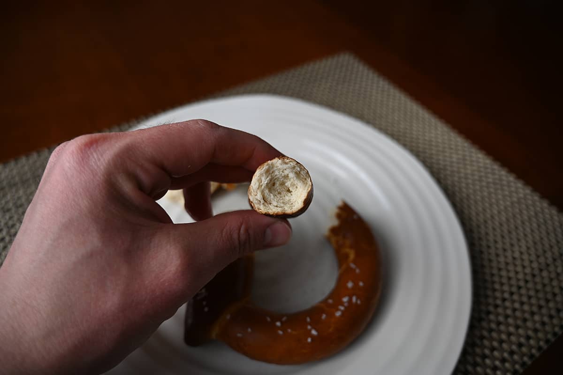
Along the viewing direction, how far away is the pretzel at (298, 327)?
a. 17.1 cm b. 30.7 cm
b. 30.7 cm
